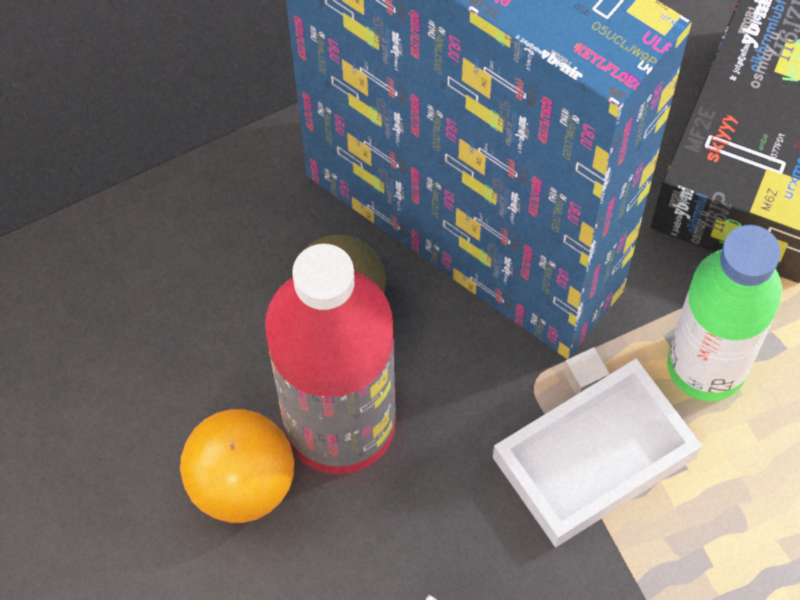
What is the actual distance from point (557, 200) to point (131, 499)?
1.054 feet

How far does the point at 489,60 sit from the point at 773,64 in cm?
30.6

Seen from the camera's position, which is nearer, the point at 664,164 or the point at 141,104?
the point at 664,164

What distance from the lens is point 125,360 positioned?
109.9 centimetres

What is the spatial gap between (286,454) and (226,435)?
0.122 feet

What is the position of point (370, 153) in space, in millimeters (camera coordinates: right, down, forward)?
(-17, -86, 1052)

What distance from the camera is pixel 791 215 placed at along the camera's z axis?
1064 mm

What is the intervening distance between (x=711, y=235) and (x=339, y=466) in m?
0.272

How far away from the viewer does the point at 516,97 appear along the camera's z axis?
0.878m

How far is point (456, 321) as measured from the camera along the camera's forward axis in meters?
1.107

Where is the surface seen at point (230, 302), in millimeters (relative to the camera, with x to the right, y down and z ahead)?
(-105, 2, 1114)

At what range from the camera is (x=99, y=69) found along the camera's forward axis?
4.301ft

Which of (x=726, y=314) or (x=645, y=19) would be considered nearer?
(x=645, y=19)

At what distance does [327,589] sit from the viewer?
1.038 m

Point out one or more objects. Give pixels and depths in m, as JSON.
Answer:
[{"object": "box", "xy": [495, 138], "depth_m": 0.928}, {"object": "bottle", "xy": [333, 362], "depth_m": 0.924}]

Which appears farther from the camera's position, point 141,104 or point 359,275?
point 141,104

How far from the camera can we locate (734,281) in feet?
3.137

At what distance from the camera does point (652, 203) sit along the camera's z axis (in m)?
1.140
